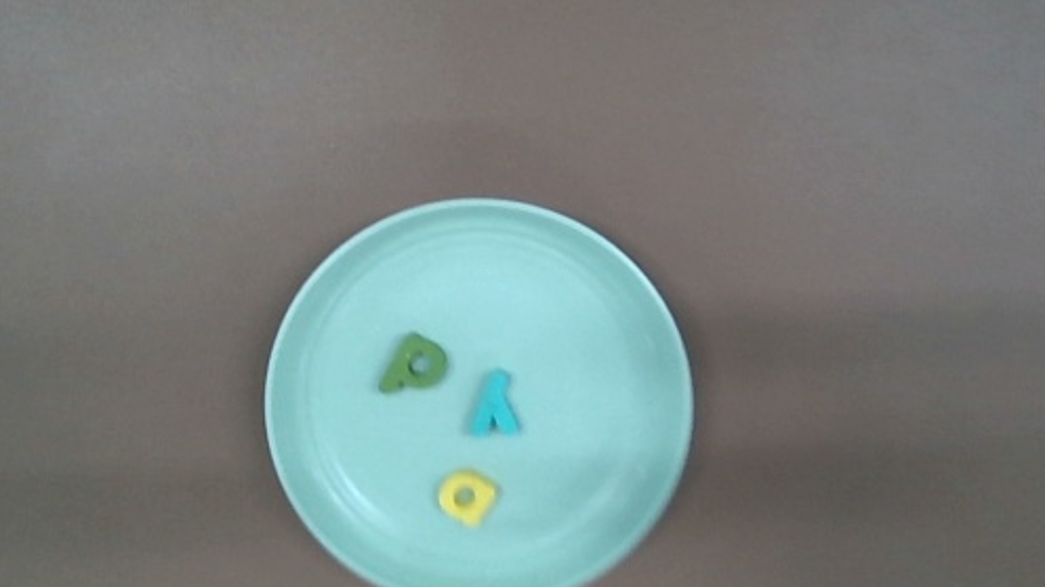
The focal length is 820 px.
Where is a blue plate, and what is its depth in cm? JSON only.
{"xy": [509, 285], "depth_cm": 38.7}
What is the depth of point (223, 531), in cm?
41.6
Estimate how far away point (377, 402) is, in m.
0.397
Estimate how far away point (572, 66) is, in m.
0.375
